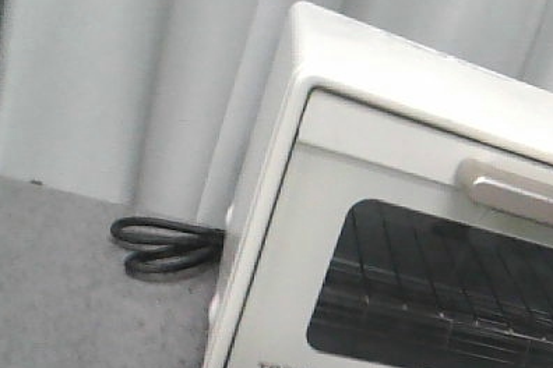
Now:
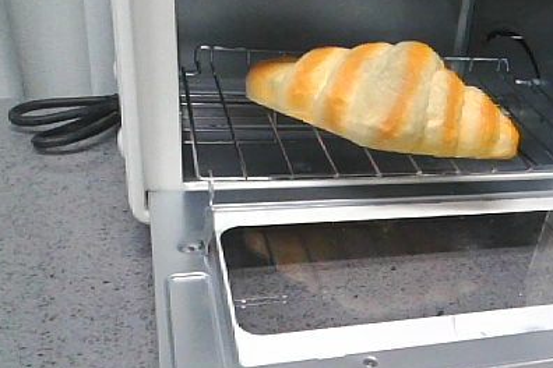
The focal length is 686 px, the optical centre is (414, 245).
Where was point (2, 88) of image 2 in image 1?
[114, 192]
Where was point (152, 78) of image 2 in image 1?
[267, 275]
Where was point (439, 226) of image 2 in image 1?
out of view
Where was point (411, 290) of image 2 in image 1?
out of view
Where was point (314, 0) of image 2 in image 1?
hidden
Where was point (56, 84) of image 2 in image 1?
[165, 201]
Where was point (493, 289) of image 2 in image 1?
out of view
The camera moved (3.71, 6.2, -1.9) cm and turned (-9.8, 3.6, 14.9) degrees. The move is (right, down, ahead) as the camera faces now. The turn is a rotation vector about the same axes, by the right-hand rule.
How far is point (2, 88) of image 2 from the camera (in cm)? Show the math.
Same point in image 1: (114, 192)
Lens distortion: small
With the camera's turn undone = (114, 192) rotated by (9.8, -3.6, -14.9) degrees = (36, 159)
Parallax in y = 159 - 88 = 71 px
Pixels from centre = 159 - 245 = -86 px
Depth = (focal length * move down - pixels from centre * move ahead) / parallax = (686 * 6.2 - (-86) * (-1.9)) / 71 = (4253.2 - 163.4) / 71 = 4089.8 / 71 = 57.6 cm
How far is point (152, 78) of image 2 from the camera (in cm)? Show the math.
Same point in image 1: (267, 275)
Lens distortion: small
With the camera's turn undone = (267, 275) rotated by (9.8, -3.6, -14.9) degrees = (219, 201)
Parallax in y = 201 - 78 = 123 px
Pixels from centre = 201 - 245 = -44 px
Depth = (focal length * move down - pixels from centre * move ahead) / parallax = (686 * 6.2 - (-44) * (-1.9)) / 123 = (4253.2 - 83.6) / 123 = 4169.6 / 123 = 33.9 cm
